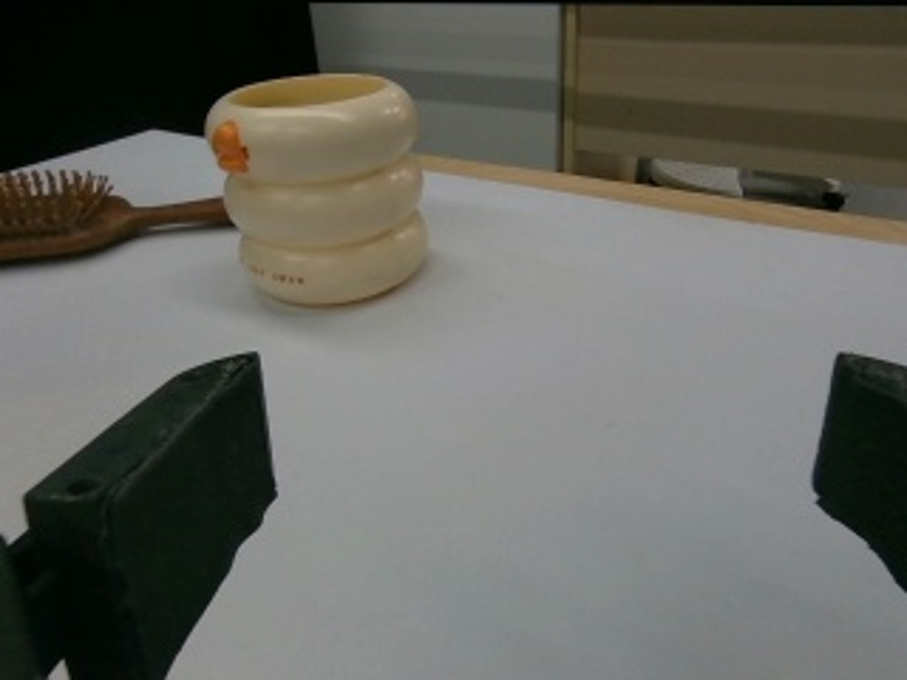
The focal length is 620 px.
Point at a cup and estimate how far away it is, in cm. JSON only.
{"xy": [318, 191], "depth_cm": 28.7}
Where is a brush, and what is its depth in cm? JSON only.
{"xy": [21, 216], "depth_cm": 38.3}
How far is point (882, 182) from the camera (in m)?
1.24
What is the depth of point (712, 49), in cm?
126.4
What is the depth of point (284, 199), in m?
0.29
